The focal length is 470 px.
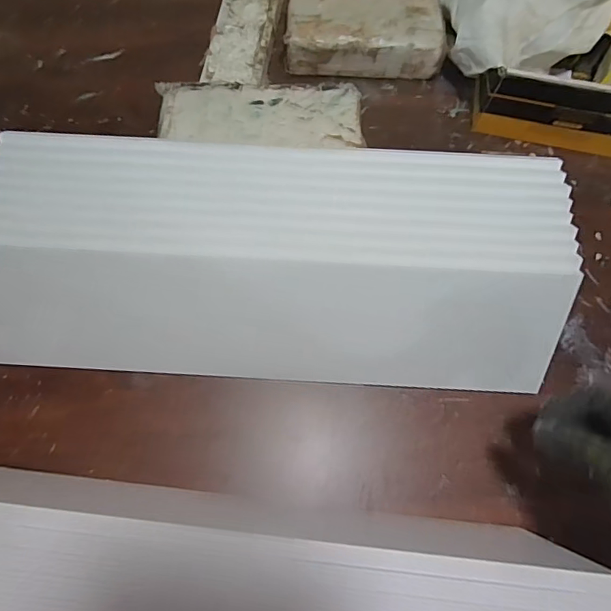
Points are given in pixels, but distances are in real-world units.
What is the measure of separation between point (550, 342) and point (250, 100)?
0.39 m

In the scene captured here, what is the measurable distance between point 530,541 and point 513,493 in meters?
0.05

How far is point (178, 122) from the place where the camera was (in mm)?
476

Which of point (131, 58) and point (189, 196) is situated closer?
point (189, 196)

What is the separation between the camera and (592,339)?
54.1 cm

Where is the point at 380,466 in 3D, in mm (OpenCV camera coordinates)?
(71, 156, 486)

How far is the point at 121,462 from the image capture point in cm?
47.7

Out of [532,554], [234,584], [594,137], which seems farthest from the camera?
[594,137]

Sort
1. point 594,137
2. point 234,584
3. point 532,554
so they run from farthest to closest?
point 594,137, point 532,554, point 234,584

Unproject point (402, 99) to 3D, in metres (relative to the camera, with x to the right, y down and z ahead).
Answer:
(0.132, -0.288, 0.636)

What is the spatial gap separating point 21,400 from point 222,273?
0.24 m

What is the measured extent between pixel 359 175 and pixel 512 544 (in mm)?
374

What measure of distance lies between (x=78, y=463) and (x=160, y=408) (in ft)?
0.30

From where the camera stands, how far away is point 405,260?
19.92 inches

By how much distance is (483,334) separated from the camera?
49.5 cm

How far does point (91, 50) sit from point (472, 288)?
0.62 metres

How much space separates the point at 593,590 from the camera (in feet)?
1.12

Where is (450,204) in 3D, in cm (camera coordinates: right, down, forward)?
(14.8, -10.8, 49.0)

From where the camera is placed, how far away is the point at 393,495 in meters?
0.48

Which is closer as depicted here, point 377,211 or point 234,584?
point 234,584

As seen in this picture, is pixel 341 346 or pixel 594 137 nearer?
pixel 341 346

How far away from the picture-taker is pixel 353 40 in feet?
1.94

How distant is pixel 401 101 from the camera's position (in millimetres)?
635
